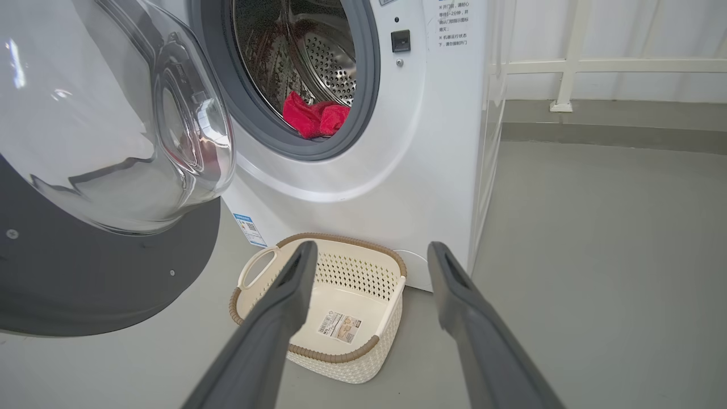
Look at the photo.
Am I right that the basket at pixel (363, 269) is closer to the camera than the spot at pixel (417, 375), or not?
No.
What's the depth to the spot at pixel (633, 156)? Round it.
76 cm.
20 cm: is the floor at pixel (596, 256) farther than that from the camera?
Yes.
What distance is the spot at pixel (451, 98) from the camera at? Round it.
31 cm.
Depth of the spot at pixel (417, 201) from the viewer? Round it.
41 cm.
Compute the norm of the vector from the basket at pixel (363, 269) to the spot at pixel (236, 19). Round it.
50 cm.
